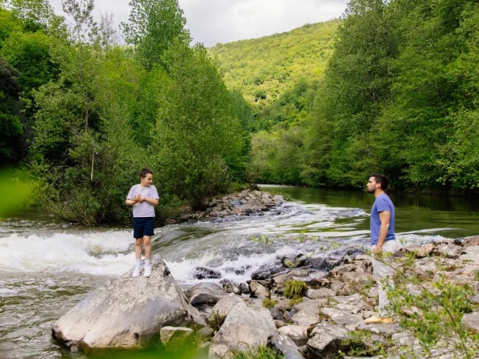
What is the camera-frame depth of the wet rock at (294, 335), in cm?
580.9
